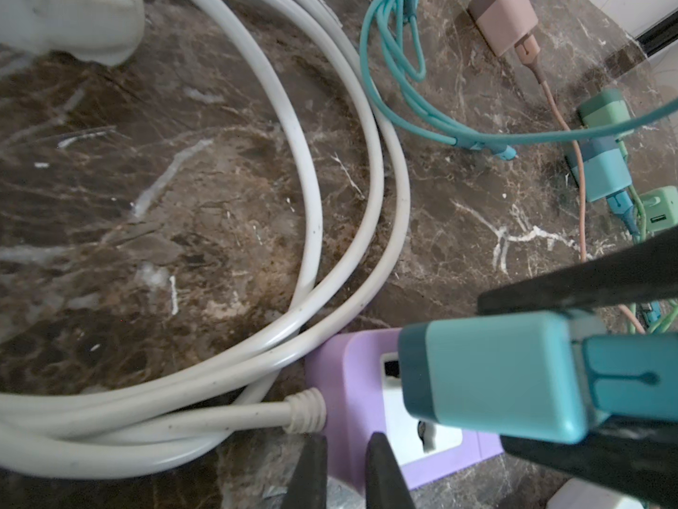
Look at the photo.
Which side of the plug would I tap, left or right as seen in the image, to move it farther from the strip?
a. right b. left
b

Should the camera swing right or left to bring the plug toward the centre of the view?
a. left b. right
b

